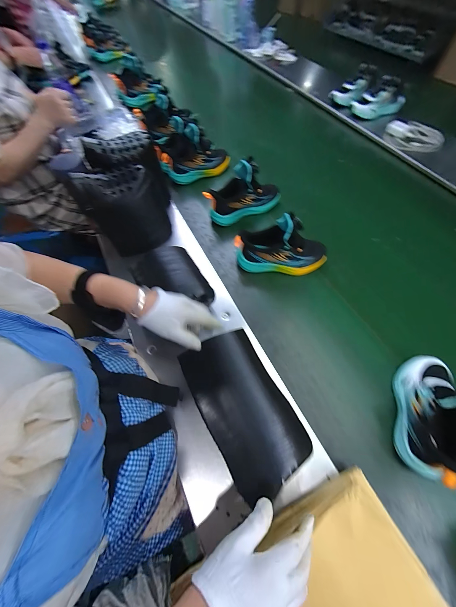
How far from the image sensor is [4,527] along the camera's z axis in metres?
0.156

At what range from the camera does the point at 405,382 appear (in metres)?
0.432

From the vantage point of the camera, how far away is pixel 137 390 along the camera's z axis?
34.9 centimetres

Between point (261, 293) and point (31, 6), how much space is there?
2.353 metres

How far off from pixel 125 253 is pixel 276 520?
62.2 centimetres

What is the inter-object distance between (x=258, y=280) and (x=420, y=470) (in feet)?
1.502

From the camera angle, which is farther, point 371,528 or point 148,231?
point 148,231

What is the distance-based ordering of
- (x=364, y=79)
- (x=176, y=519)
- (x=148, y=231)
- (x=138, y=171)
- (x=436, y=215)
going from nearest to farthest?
(x=176, y=519)
(x=138, y=171)
(x=148, y=231)
(x=436, y=215)
(x=364, y=79)

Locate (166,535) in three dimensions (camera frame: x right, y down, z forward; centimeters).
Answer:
(-10.3, 38.5, 38.6)

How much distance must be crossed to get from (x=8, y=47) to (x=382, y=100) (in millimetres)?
1502

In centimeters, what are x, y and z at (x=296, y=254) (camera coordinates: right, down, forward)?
(16.3, -11.7, 55.2)

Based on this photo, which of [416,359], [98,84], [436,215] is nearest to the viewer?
[416,359]

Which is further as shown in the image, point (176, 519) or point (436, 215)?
point (436, 215)

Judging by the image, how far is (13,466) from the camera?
0.162 meters

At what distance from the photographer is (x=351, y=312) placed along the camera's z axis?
1.807 feet

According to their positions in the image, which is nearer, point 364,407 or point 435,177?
point 364,407

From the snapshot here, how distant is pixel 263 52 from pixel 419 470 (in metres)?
1.807

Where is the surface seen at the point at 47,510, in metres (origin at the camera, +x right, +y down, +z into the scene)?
(-0.137, 0.157, 0.176)

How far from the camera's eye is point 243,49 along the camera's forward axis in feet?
4.195

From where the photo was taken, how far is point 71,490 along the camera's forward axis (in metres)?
0.193

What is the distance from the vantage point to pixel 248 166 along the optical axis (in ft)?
1.894

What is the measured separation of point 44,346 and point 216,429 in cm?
26.0

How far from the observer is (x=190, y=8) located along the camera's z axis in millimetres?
1658
